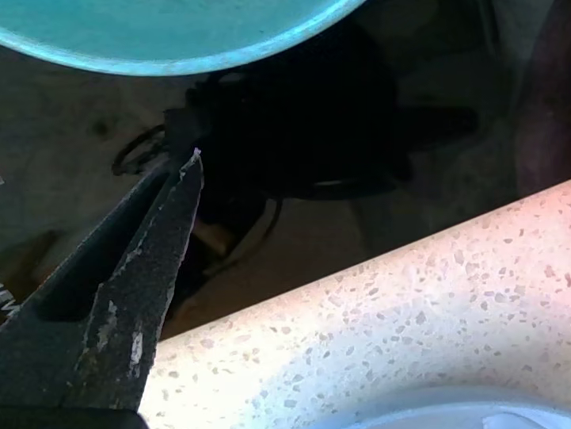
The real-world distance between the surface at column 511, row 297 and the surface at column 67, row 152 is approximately 15.1 centimeters.
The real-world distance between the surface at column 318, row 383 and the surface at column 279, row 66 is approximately 11.4 centimeters.
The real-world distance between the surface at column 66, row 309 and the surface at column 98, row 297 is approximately 0.5 centimeters.
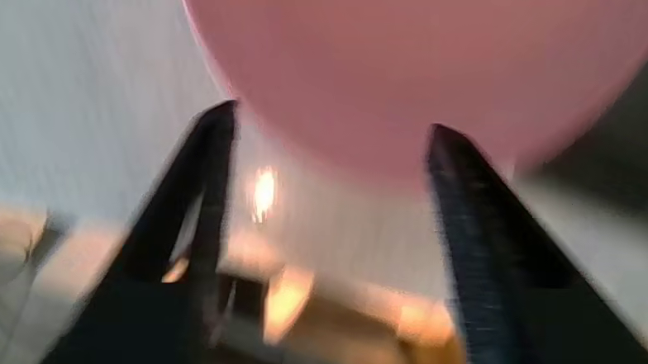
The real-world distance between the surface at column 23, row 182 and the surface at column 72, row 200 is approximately 2.2 centimeters.
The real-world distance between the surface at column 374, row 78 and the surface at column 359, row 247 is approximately 11.5 centimeters.
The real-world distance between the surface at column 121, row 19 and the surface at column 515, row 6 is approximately 15.6 centimeters.
